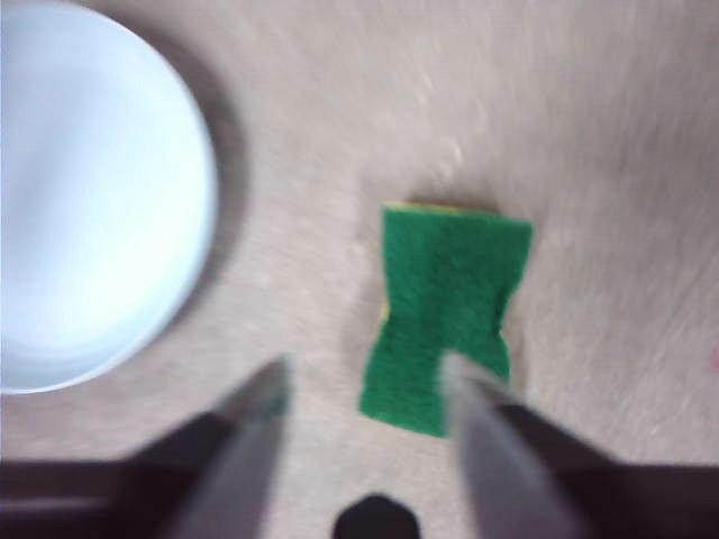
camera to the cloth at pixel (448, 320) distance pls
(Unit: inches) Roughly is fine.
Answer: 9 inches
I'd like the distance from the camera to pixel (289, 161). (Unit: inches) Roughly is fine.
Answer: 11 inches
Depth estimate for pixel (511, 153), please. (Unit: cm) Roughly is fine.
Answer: 26 centimetres
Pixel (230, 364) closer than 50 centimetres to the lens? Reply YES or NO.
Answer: YES
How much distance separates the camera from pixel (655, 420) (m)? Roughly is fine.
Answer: 0.24 metres
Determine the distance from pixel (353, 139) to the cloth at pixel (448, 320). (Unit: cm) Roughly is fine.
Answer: 11 centimetres
